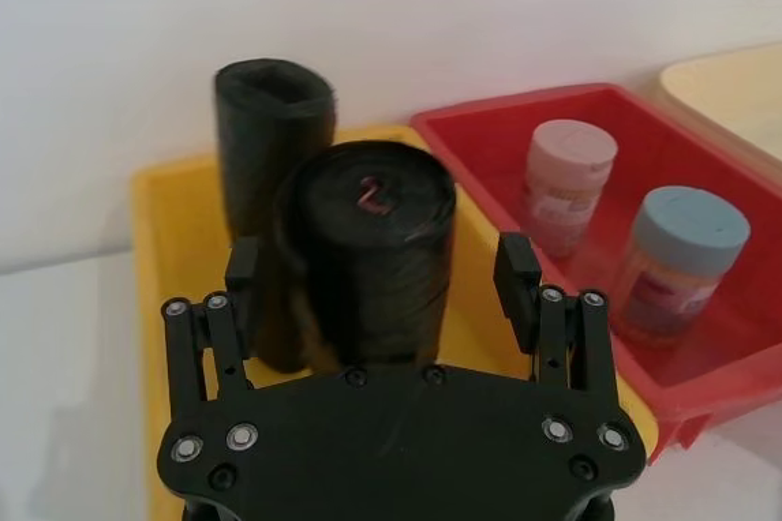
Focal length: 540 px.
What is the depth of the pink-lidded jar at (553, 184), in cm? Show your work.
Physical size ≈ 4.7 cm
Endpoints: (525, 176), (598, 199)
Apparent size = √((598 - 525)² + (199 - 176)²) = 77 px
Distance = focal length · physical size / apparent size = 540 · 4.7 / 77 = 33.0 cm
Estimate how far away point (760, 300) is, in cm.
33.5
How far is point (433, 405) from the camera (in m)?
0.116
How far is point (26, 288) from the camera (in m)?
0.300
